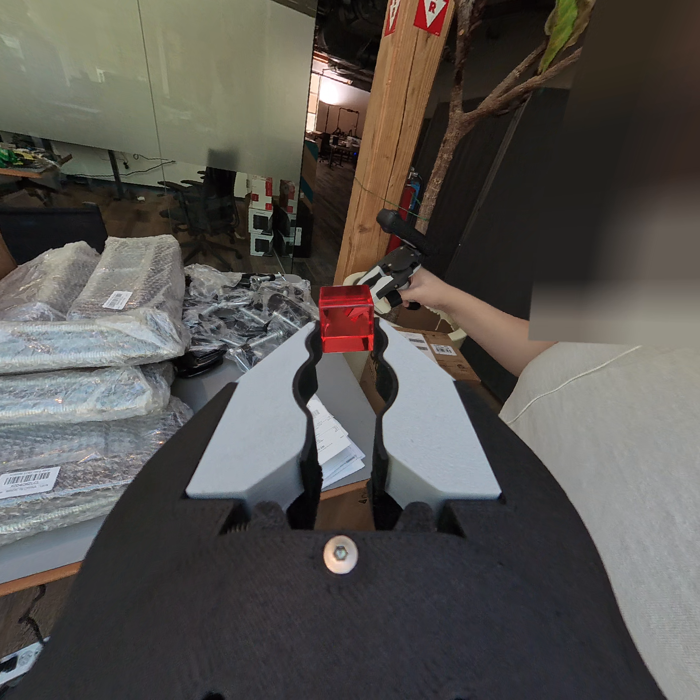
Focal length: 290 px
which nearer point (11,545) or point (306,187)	Point (11,545).
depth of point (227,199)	2.66 m.
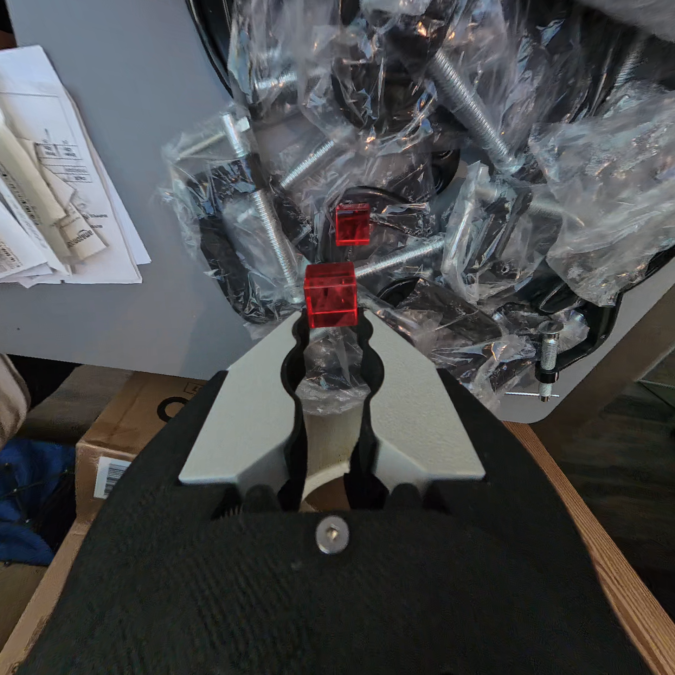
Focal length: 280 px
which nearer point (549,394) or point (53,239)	Point (53,239).
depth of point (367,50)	0.15 m.
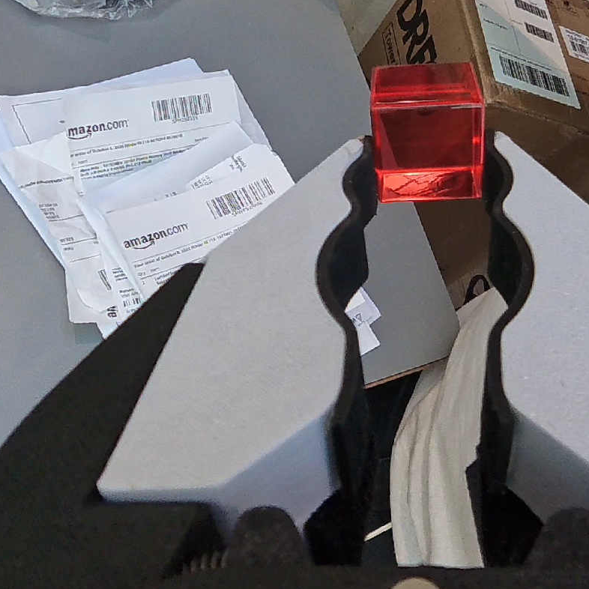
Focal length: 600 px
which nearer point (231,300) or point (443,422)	Point (231,300).
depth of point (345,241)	0.10 m.
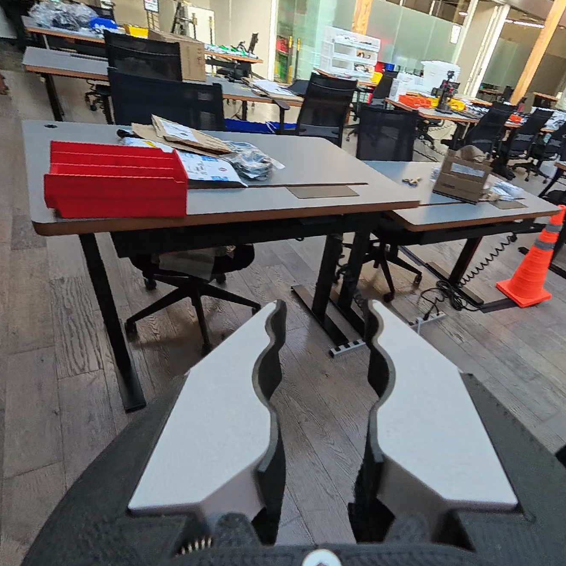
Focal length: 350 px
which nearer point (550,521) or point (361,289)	Point (550,521).
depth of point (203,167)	1.19 m.
